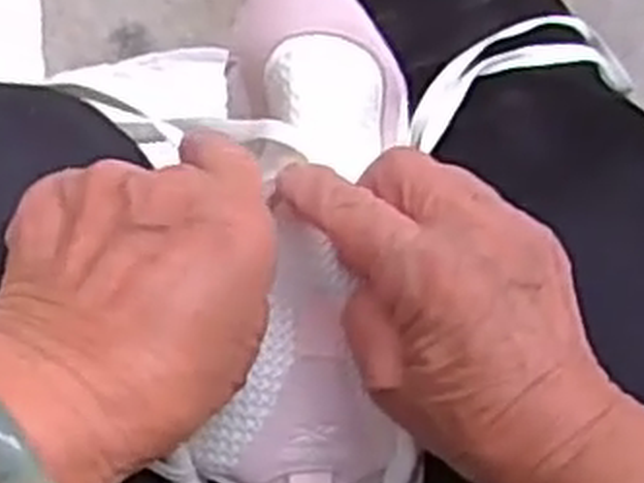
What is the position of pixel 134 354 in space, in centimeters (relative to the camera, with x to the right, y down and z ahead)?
(-4.8, 2.9, 28.6)

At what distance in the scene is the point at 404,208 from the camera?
33.6cm

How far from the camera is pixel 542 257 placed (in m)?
0.329

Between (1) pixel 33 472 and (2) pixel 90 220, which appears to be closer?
(1) pixel 33 472

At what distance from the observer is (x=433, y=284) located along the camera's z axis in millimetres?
308

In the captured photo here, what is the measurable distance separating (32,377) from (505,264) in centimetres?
13.5

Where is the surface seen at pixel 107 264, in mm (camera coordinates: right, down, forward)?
(-57, 7, 298)

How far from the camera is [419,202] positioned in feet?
1.093

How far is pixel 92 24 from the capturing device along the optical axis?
2.453 ft

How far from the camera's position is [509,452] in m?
0.308

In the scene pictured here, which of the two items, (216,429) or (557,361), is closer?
(557,361)

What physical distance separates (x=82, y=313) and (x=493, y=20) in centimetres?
27.3

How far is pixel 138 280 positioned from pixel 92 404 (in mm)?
38

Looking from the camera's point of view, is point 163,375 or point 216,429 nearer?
point 163,375

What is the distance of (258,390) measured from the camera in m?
0.367

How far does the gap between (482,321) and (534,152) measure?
12.3 centimetres

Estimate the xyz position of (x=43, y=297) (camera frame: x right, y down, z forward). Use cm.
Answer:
(-7.3, 1.5, 29.5)

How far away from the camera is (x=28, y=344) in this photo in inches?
11.10

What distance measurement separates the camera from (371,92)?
1.278 feet

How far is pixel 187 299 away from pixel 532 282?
10.3 centimetres

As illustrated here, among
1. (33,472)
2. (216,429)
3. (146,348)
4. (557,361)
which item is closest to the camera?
(33,472)

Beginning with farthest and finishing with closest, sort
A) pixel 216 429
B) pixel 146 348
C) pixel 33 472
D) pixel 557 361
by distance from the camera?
pixel 216 429 → pixel 557 361 → pixel 146 348 → pixel 33 472

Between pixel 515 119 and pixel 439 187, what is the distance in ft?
0.325
